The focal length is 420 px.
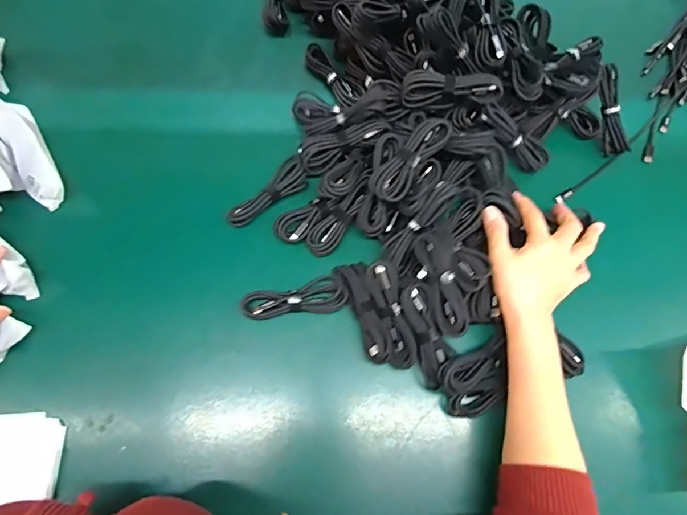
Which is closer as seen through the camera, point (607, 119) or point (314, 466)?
point (314, 466)

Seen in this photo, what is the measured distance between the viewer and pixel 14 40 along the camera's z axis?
56.6 centimetres

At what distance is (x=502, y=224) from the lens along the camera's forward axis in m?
0.451

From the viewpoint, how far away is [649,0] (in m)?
0.653

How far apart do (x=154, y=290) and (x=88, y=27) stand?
401mm

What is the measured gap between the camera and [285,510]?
40.8cm

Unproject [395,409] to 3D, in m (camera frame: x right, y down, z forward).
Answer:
(0.055, 0.160, 0.440)

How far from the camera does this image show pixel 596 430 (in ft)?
1.617

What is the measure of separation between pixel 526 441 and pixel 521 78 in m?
0.397

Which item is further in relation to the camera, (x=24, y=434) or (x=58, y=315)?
(x=24, y=434)

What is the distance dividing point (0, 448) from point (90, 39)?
0.556 meters

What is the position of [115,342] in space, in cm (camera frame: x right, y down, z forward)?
(-25.5, 9.5, 46.8)

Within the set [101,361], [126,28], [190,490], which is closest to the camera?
[190,490]

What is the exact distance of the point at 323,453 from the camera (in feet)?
1.411

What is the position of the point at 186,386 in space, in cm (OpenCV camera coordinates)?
(-17.1, 14.1, 45.7)

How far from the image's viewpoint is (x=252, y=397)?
455mm

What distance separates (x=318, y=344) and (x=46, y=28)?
0.577 metres

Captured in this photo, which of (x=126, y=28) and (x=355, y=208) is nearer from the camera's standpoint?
(x=355, y=208)

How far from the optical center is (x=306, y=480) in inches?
16.50

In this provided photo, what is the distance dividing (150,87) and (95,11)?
15.2 cm

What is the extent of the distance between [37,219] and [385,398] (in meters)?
0.449

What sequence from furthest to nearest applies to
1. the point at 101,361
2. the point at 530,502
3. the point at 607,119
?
the point at 607,119 > the point at 101,361 > the point at 530,502

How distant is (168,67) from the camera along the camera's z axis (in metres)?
0.578
